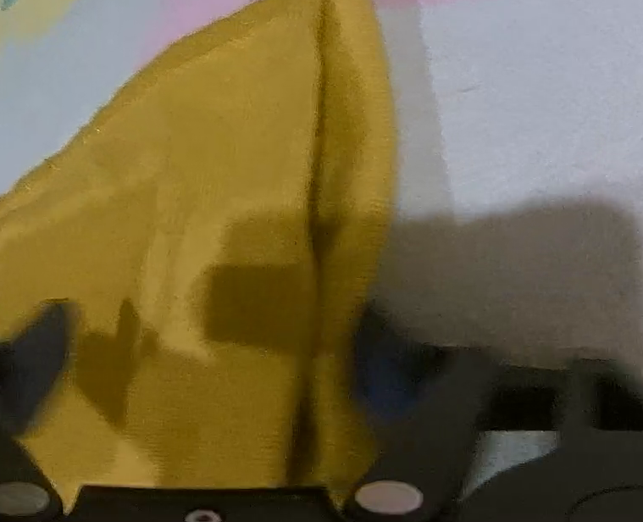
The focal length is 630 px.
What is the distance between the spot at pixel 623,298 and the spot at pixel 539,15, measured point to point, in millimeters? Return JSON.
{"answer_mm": 74}
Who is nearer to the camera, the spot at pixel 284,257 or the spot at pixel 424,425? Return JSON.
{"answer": "spot at pixel 424,425"}
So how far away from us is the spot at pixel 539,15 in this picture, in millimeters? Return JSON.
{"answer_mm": 143}
